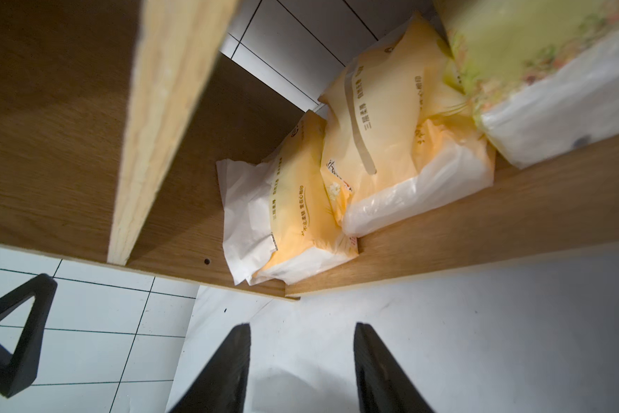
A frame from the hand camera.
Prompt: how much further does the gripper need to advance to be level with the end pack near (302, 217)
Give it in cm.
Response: 8.3 cm

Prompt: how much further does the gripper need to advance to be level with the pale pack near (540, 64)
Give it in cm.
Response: 3.1 cm

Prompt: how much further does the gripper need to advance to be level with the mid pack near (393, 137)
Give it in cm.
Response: 6.4 cm

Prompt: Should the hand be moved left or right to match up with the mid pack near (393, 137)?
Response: Right

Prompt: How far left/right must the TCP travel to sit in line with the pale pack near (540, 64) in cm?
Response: 8.2 cm to the right

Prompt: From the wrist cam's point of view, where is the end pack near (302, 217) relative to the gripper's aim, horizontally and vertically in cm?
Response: 0.2 cm to the left and 0.4 cm up

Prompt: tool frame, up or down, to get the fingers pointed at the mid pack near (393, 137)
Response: Up

